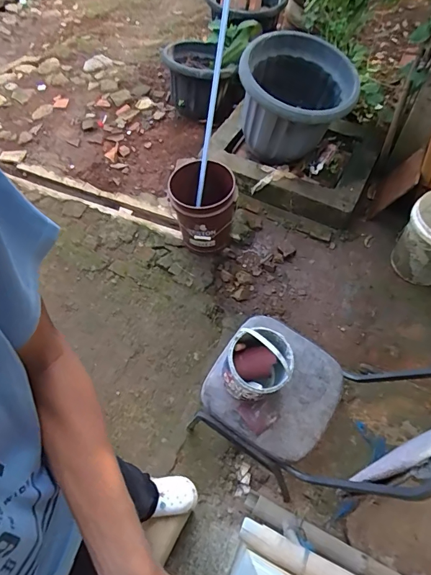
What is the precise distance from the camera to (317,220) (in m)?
2.111

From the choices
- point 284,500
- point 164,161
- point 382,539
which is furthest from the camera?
point 164,161

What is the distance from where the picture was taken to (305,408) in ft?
4.144

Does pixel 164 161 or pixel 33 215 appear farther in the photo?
pixel 164 161

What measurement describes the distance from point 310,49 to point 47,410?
222.4 centimetres

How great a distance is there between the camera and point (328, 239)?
208.2 cm

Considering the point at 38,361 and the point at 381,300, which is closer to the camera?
the point at 38,361

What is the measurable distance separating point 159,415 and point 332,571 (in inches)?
32.98

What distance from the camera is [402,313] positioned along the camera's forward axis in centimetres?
187.7

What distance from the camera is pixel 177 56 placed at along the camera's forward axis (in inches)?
99.38

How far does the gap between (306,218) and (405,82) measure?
77.8 centimetres

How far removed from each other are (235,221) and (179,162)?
1.774ft

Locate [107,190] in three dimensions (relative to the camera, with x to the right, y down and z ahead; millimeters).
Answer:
(-617, -550, 2267)

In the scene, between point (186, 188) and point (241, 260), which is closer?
point (186, 188)

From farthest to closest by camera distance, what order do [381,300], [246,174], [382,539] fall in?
1. [246,174]
2. [381,300]
3. [382,539]

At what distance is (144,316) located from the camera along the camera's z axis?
1875 millimetres

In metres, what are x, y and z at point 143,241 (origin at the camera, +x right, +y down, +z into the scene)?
(-0.374, -0.238, 2.074)

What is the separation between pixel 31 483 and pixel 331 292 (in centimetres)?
174.3

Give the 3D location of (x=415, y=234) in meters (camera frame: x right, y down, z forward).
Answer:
(0.887, -0.236, 1.770)

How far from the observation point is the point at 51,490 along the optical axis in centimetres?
42.3

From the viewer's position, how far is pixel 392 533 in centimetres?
136.8

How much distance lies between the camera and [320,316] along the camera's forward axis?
190.2cm

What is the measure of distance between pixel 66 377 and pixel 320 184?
1941 mm
